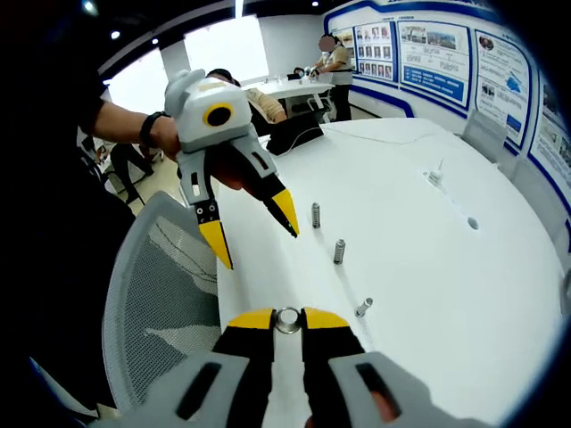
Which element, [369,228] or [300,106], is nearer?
[369,228]

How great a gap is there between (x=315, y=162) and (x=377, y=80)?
310.0cm

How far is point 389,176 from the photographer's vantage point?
44.8 centimetres

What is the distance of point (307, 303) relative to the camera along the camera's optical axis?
27.0 centimetres

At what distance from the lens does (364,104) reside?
9.572 feet

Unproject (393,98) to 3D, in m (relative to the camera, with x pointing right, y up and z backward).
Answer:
(1.627, 1.904, -2.123)

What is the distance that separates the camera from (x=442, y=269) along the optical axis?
255 mm

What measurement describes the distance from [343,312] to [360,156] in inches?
18.15

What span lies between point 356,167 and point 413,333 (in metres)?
0.436

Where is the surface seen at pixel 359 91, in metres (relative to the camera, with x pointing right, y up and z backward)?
(1.374, 2.549, -2.865)

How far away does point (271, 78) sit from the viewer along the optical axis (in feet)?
10.873

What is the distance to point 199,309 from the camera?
304 mm

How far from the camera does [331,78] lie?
1782 millimetres

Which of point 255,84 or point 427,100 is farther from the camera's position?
point 255,84

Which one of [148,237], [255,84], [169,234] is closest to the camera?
[148,237]

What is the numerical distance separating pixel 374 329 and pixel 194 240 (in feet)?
1.242

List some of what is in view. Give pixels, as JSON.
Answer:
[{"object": "mesh chair", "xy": [153, 295]}]

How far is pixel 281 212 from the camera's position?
0.615 ft
